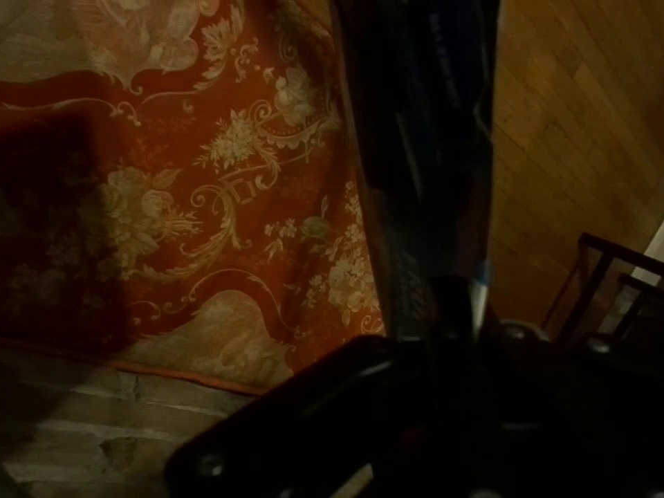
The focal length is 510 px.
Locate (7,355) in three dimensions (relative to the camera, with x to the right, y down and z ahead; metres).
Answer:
(-0.311, 0.103, 0.508)

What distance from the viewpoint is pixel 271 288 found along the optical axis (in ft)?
2.049

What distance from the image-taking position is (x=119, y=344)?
56.0 cm

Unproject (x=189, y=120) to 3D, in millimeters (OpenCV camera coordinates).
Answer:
(-139, -127, 511)

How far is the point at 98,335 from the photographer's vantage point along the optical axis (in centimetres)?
54.7

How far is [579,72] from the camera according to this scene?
1.457m

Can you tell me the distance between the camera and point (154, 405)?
56.9 cm

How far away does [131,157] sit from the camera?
1.639 feet

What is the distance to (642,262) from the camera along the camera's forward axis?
1.696 metres

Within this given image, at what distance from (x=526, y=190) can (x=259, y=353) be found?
45.59 inches

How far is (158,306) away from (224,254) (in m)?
0.089

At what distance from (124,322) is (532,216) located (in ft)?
4.489

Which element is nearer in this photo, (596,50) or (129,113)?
(129,113)

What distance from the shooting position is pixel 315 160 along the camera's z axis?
0.588 meters

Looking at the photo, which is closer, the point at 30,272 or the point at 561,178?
the point at 30,272

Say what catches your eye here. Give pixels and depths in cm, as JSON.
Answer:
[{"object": "wooden floor", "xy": [575, 139], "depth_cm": 156.4}, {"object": "stone wall", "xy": [77, 415], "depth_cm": 54.7}]

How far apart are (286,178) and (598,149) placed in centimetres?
145.7

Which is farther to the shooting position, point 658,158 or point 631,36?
point 658,158
